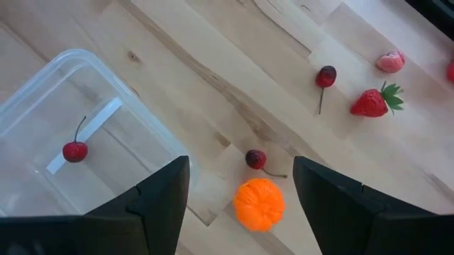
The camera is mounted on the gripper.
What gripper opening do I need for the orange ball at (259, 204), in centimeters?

~5.1 cm.

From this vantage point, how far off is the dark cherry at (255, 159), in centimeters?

~24.5 cm.

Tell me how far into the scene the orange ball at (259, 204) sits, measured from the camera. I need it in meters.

~0.224 m.

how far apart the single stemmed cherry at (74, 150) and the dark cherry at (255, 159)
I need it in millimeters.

~191 mm.

